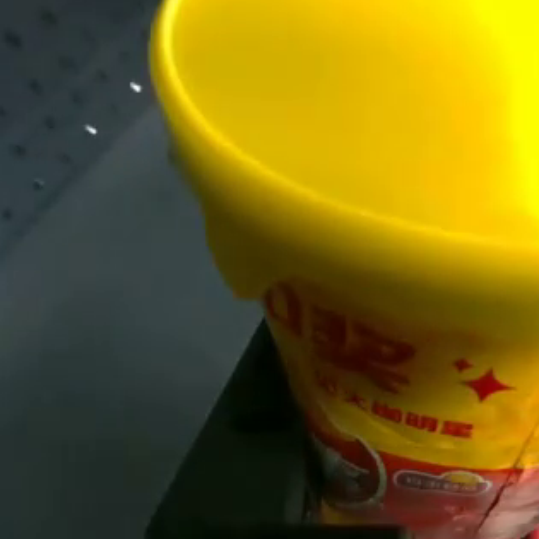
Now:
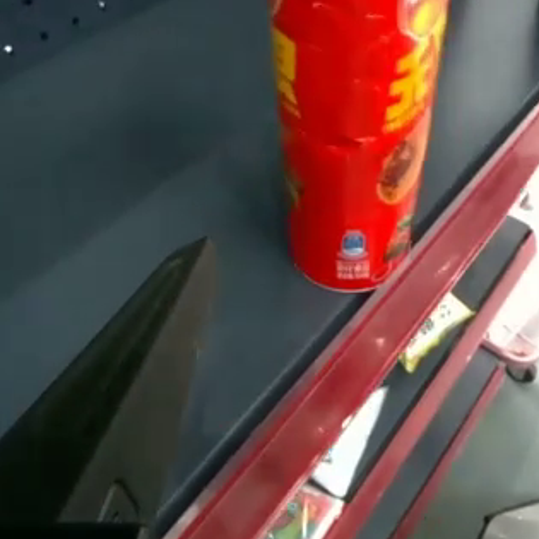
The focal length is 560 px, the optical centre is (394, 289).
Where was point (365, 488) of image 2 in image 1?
out of view
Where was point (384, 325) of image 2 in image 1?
out of view
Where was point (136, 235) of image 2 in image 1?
out of view
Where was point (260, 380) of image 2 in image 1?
out of view
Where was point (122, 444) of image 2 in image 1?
on the gripper
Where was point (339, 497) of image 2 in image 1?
out of view
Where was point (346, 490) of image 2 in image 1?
out of view
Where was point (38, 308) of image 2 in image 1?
out of view
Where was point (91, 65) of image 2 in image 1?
out of view
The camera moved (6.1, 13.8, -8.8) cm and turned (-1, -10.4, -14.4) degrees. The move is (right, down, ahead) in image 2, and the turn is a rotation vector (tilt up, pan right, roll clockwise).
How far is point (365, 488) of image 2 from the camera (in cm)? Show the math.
Same point in image 1: out of view, so can't triangulate
Depth by eye ≈ 64.9 cm
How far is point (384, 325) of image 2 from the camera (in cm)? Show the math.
Same point in image 1: out of view, so can't triangulate
Depth by eye ≈ 29.6 cm
